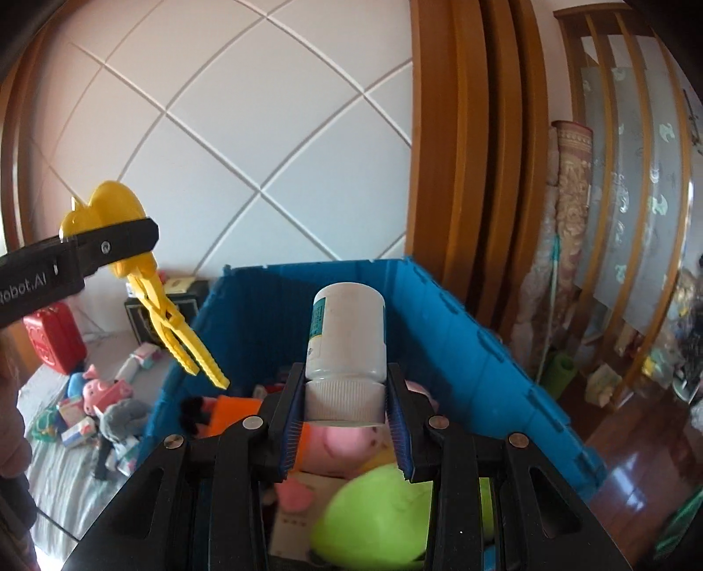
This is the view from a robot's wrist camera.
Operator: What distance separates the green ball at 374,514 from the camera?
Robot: 14 cm
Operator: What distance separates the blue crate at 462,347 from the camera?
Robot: 36 cm
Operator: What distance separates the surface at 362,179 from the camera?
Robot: 73 cm
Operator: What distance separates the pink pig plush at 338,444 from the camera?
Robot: 23 cm
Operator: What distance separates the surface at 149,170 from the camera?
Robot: 58 cm
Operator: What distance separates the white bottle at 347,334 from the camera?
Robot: 11 cm
